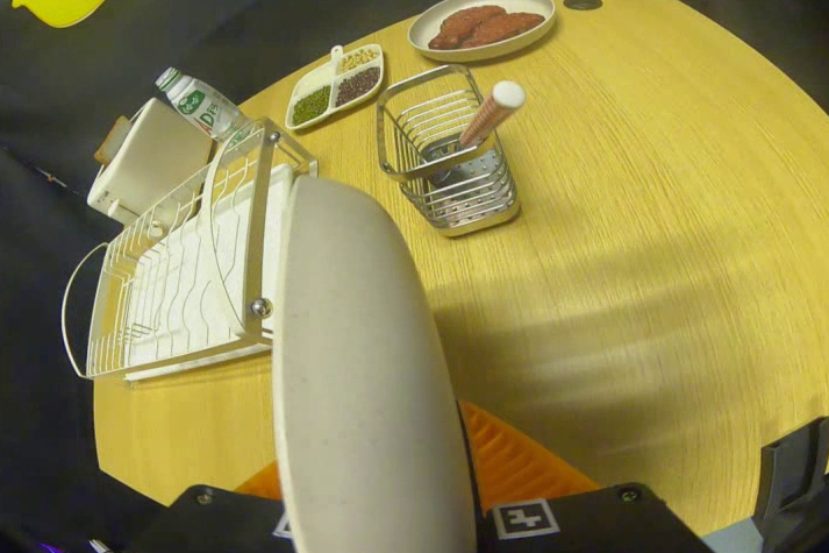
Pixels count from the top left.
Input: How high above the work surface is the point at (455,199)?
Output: 0.029 m.
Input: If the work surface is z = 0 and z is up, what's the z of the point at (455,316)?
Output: 0.000 m.
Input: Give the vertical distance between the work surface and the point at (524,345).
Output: 0.000 m.
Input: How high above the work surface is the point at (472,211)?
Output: 0.021 m.
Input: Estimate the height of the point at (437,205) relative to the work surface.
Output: 0.030 m.
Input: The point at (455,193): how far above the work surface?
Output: 0.027 m.
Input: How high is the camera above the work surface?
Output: 0.253 m.
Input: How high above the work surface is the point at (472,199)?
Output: 0.026 m.
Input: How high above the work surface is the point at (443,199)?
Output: 0.034 m.
